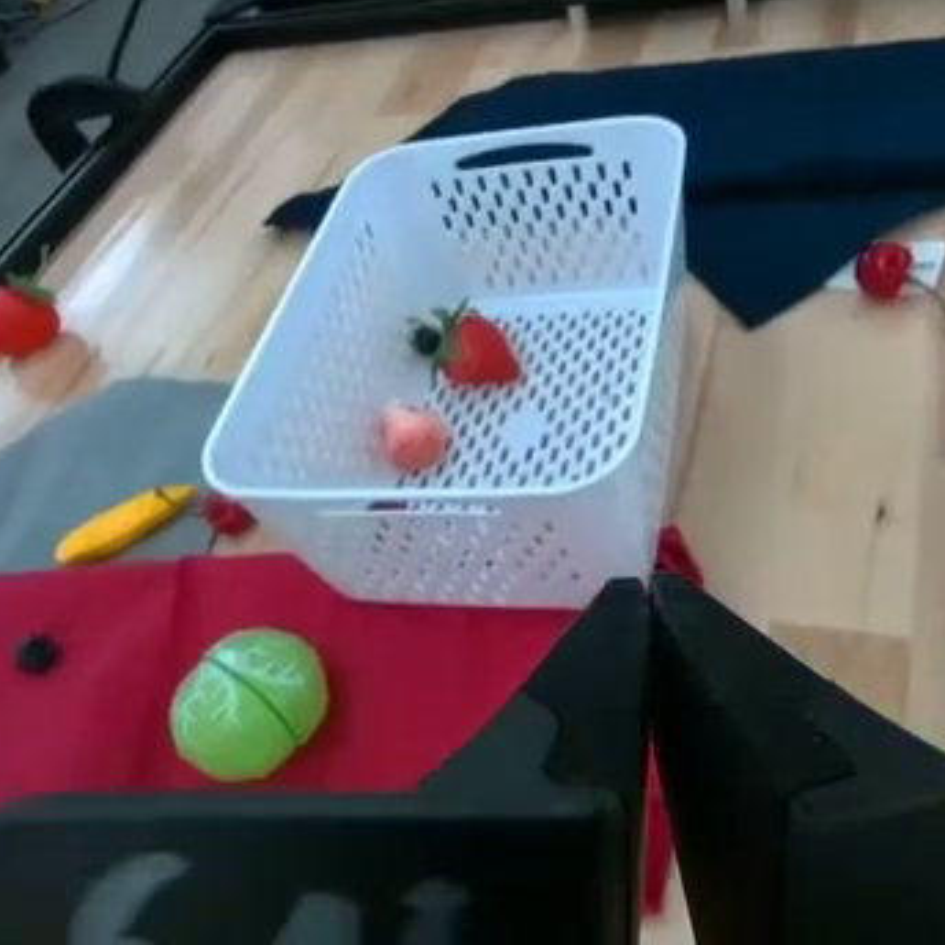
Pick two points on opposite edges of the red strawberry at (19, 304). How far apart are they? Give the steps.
Actual size ≈ 4.5 cm
Opposite edges: (19, 276), (19, 355)
Apparent size = 355 - 276 = 79 px
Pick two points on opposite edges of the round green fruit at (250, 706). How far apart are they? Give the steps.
Actual size ≈ 4.2 cm
Opposite edges: (203, 659), (293, 749)
Apparent size = √((293 - 203)² + (749 - 659)²) = 127 px
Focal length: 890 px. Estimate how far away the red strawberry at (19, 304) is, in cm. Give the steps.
Depth = focal length × actual size / apparent size = 890 × 4.5 / 79 = 50.7 cm
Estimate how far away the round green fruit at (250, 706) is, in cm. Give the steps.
Depth = focal length × actual size / apparent size = 890 × 4.2 / 127 = 29.4 cm
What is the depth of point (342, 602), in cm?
34.5
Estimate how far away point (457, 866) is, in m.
0.04
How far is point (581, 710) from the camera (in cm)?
7.0
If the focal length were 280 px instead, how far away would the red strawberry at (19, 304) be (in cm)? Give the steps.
Depth = focal length × actual size / apparent size = 280 × 4.5 / 79 = 15.9 cm
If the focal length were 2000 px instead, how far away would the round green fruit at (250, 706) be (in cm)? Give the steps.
Depth = focal length × actual size / apparent size = 2000 × 4.2 / 127 = 66.1 cm
